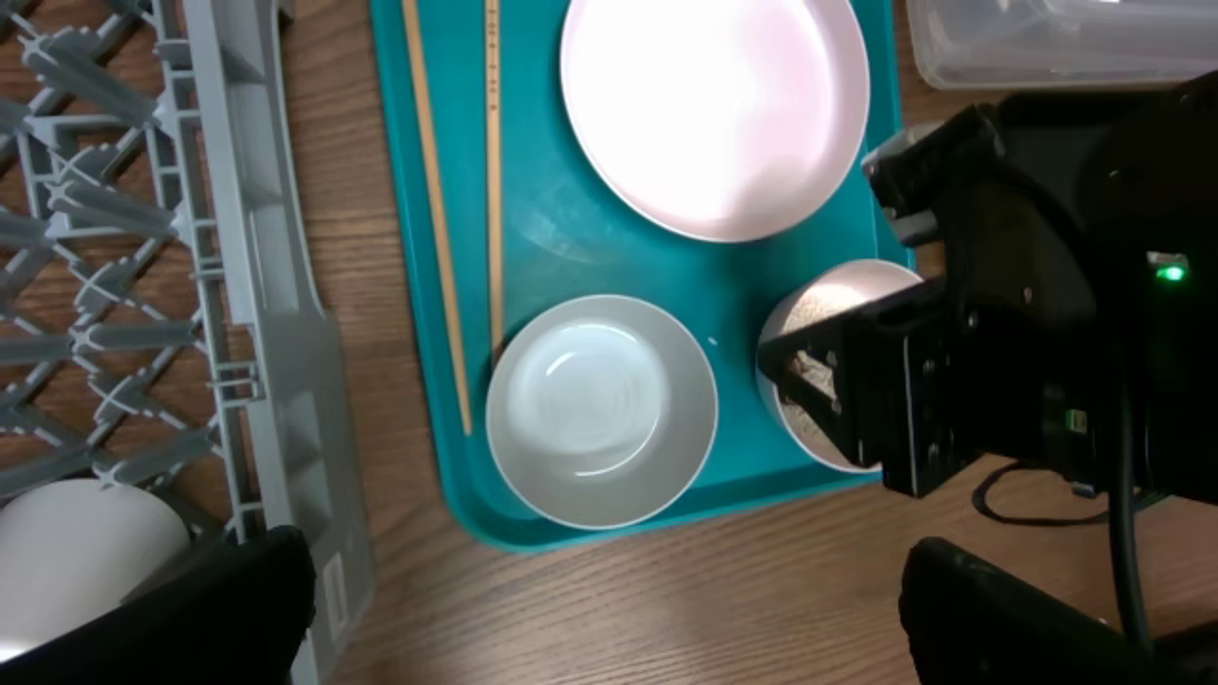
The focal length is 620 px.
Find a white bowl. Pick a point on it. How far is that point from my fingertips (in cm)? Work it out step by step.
Where the fingertips would meet: at (605, 563), depth ≈ 9.5 cm
White bowl: at (602, 402), depth ≈ 35.7 cm
Forward = object depth − fingertip depth = 35.7 − 9.5 = 26.2 cm
Right of the fingertips ≈ -0.4 cm
Down from the fingertips ≈ 0.0 cm
Straight-line distance = √(forward² + right² + down²) = √(26.2² + (-0.4)² + 0.0²) = 26.2 cm
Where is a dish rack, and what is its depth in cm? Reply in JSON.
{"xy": [172, 332], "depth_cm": 28.2}
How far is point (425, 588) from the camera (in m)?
0.35
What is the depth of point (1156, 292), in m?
0.16
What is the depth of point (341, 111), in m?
0.33
